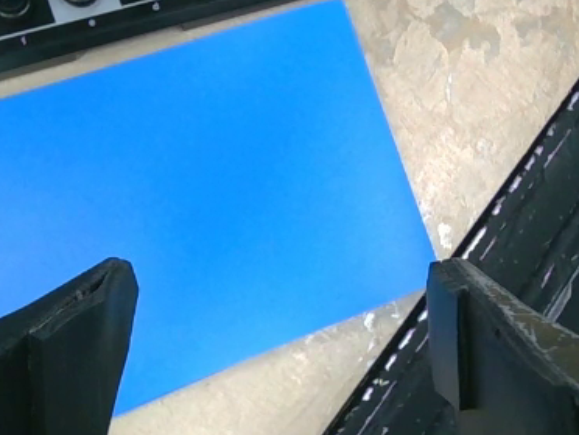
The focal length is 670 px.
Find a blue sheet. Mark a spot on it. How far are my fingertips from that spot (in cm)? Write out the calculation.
Where the fingertips would meet: at (289, 274), depth ≈ 14.8 cm
Blue sheet: at (201, 162), depth ≈ 33.6 cm
Forward = object depth - fingertip depth = 33.6 - 14.8 = 18.8 cm
Right of the fingertips ≈ -5.4 cm
Down from the fingertips ≈ -2.4 cm
Distance = √(forward² + right² + down²) = √(18.8² + (-5.4)² + (-2.4)²) = 19.7 cm
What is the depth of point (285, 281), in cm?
33.9
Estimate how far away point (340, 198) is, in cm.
35.0
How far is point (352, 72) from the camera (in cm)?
35.7
